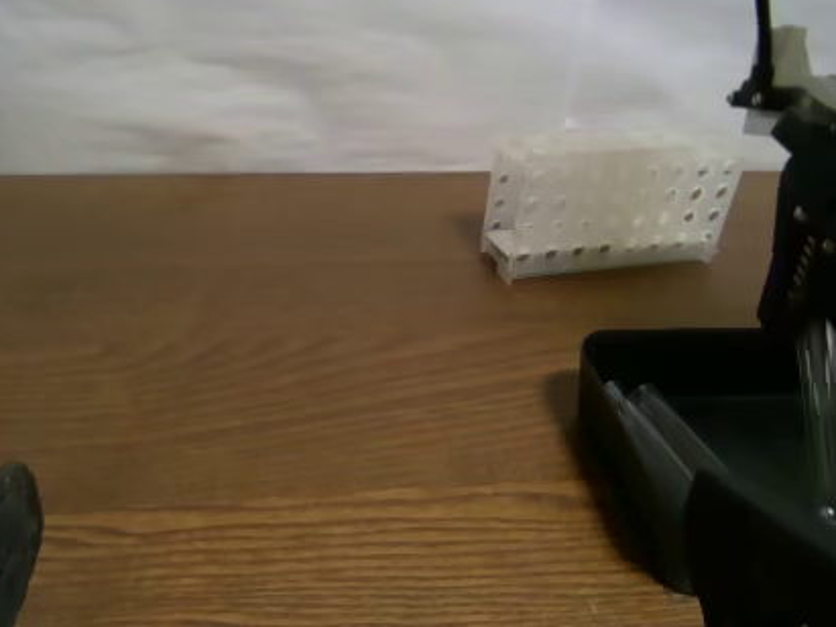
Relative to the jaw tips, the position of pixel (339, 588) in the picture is lower.
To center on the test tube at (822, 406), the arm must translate right.
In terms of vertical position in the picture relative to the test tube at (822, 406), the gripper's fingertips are further down.
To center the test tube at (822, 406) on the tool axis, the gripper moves 0.20 m to the right and 0.11 m down.
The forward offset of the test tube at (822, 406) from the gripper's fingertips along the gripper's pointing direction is 0.17 m.
